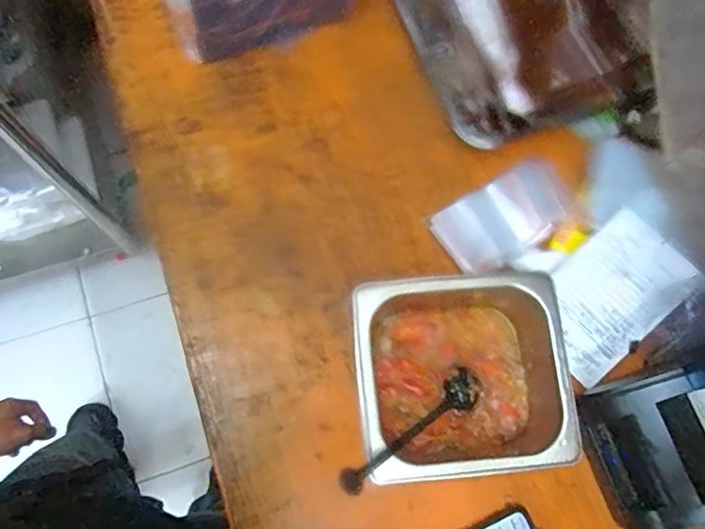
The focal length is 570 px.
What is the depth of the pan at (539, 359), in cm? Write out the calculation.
Edges: (355, 379), (569, 379)
Actual span ≈ 18.9 cm
Apparent span = 569 - 355 = 214 px
Depth = focal length · actual span / apparent span = 570 · 18.9 / 214 = 50.3 cm
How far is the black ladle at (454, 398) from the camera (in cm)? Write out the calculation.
Edges: (347, 494), (476, 376)
Actual span ≈ 14.1 cm
Apparent span = √((476 - 347)² + (494 - 376)²) = 175 px
Depth = focal length · actual span / apparent span = 570 · 14.1 / 175 = 45.9 cm
